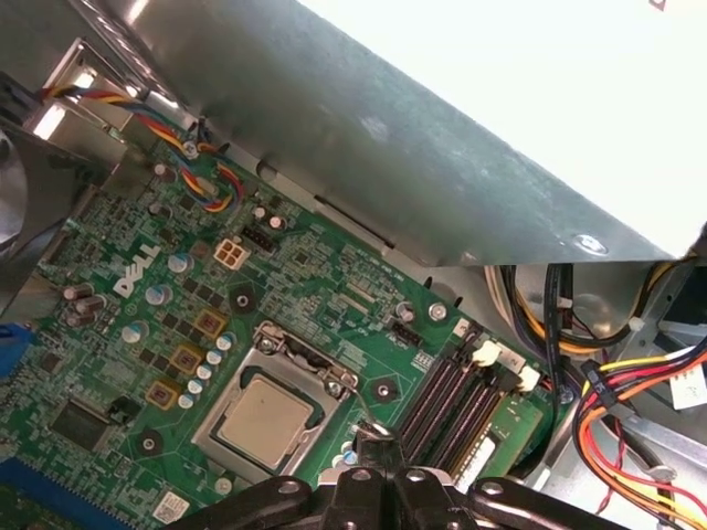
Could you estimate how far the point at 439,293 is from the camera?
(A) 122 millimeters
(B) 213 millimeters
B
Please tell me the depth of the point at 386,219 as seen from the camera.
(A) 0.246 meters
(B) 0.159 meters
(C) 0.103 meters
B
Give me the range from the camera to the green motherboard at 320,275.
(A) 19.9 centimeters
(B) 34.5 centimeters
A
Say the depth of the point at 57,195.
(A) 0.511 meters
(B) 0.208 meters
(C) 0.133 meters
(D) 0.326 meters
C
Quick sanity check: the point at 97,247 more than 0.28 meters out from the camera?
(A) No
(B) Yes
A
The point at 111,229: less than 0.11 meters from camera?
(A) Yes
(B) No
B
